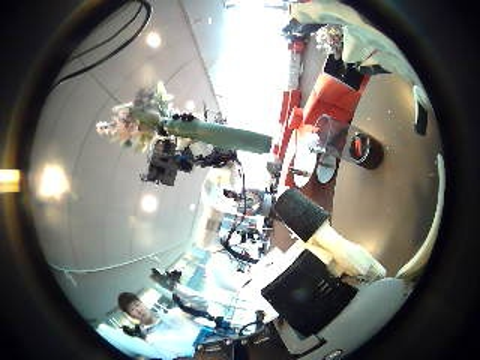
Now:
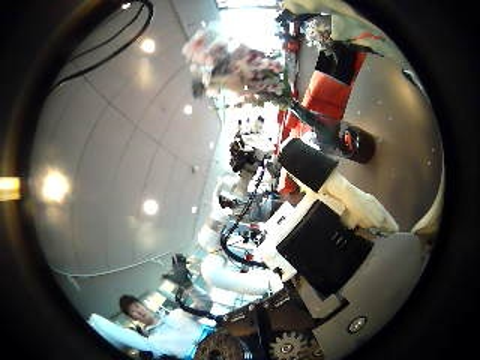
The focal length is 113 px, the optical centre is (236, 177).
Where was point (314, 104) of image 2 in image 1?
[320, 105]
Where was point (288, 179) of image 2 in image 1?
[289, 179]
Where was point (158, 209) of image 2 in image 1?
[156, 207]
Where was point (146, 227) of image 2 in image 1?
[144, 224]
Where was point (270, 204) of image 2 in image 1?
[270, 201]
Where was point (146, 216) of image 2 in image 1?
[144, 214]
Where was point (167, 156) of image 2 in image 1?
hidden
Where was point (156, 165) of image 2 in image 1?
hidden
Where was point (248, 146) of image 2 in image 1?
moved
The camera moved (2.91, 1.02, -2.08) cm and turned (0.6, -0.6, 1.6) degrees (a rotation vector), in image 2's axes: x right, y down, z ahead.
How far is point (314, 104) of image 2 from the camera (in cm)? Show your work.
Match in image 1: (320, 105)
Lens distortion: too large to triangulate
Depth by eye ≈ 106.5 cm
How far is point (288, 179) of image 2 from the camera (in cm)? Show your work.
Match in image 1: (289, 179)
Lens distortion: small
Corrected for the turn = (289, 179) rotated by (-0.6, 0.6, -1.6) degrees = (291, 179)
Shift in x = 291 − 288 = 3 px, too small to triangulate
Depth by eye ≈ 274.1 cm
